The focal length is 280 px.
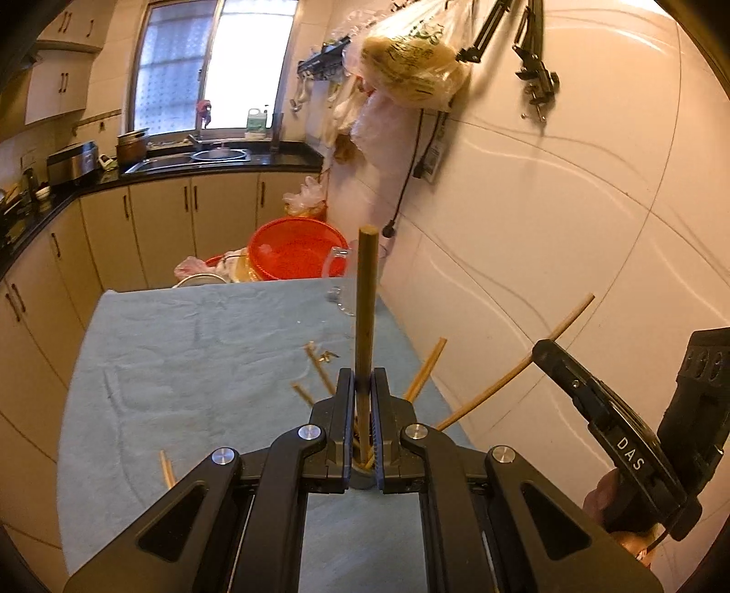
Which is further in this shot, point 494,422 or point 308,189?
point 308,189

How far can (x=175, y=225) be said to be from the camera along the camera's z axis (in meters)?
1.236

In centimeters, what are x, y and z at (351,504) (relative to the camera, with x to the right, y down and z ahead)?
(-1.4, 27.1, 30.7)

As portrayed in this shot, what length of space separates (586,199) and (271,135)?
188.0 centimetres

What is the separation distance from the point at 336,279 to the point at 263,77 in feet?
5.674

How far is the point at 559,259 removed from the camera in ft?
1.189

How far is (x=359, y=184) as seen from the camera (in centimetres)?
99.1

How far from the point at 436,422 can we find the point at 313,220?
82.6cm

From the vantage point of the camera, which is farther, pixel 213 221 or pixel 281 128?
pixel 281 128

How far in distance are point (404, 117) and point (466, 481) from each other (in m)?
0.763

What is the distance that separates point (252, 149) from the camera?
1.505 metres

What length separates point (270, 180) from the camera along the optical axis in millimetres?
1317

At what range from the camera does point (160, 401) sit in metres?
0.344

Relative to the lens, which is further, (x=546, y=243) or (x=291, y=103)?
(x=291, y=103)

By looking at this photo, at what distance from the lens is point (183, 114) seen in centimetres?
131.2

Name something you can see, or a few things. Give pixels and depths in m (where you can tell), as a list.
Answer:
- red basin (297, 248): 1.034 m
- white tiled wall (570, 227): 0.334 m
- dark holder cup (362, 479): 0.295 m
- wooden chopstick (366, 314)
- blue cloth (182, 365): 0.408 m

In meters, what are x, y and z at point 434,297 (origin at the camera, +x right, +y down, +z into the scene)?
(0.177, -0.017, 0.675)

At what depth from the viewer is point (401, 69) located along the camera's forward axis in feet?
1.332
